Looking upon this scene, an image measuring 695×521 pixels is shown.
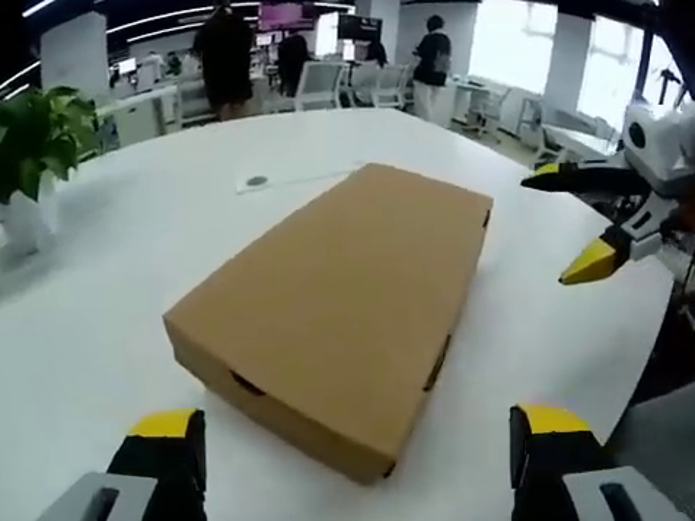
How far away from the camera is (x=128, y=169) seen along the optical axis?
614mm

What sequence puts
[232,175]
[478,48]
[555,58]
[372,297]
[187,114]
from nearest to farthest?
[372,297], [232,175], [187,114], [555,58], [478,48]

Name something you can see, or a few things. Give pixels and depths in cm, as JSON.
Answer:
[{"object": "closed shoe box", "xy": [346, 306], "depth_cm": 18.0}]

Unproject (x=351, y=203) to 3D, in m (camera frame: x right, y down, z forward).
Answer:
(0.004, -0.053, 0.279)

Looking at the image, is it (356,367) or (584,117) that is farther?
(584,117)

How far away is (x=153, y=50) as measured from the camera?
13.706 feet

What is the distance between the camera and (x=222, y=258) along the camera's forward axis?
352 millimetres

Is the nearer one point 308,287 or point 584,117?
point 308,287

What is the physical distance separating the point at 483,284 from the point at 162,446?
346 mm

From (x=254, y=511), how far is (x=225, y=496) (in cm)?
2.3

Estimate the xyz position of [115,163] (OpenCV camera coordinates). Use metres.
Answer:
(-0.669, -0.289, 0.672)

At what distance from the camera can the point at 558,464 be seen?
57 millimetres

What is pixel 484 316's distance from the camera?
0.30 meters

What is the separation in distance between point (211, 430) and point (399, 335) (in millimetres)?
161

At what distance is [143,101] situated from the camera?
214.7 centimetres

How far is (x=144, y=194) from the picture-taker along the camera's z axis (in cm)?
49.7

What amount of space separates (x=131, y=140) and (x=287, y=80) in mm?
1587

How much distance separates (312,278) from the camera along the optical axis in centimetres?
19.8
